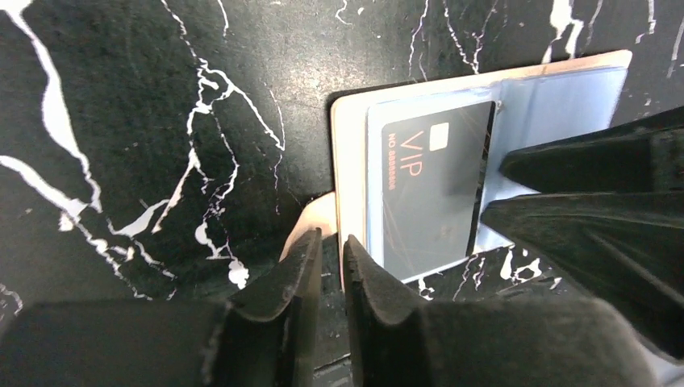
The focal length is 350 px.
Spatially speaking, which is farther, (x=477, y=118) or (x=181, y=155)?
(x=477, y=118)

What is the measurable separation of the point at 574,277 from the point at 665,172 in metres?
0.052

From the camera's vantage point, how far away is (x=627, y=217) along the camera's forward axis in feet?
0.347

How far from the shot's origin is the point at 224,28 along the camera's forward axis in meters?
0.108

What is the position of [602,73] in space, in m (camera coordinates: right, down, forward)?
(0.129, -0.060, 0.166)

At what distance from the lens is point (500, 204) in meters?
0.139

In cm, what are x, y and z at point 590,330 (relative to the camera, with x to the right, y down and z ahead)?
(2.4, 1.2, 3.2)

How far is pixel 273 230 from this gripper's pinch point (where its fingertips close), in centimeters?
2.4

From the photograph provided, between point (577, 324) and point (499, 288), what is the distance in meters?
0.233

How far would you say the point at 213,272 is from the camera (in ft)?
0.492

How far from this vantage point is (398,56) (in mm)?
133

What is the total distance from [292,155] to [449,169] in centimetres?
7.2

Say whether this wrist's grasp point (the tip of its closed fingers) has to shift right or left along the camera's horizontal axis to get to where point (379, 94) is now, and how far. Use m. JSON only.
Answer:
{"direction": "right", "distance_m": 0.019}

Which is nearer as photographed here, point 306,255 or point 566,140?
point 306,255

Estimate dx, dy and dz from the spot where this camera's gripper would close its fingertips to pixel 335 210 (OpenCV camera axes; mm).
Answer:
(2, -12, 6)

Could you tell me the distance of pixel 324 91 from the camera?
0.423ft

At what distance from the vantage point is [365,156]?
0.142m

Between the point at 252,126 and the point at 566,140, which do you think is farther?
the point at 566,140

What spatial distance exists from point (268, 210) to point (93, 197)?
61 mm

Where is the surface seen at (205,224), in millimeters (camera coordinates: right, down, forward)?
(-51, 11, 137)

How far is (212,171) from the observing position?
0.421ft

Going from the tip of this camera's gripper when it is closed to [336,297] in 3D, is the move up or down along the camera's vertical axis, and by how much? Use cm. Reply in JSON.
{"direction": "down", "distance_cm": 3.5}

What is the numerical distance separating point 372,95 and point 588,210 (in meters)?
0.084

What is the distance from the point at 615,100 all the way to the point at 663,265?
0.355 feet

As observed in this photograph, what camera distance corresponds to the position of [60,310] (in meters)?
0.033
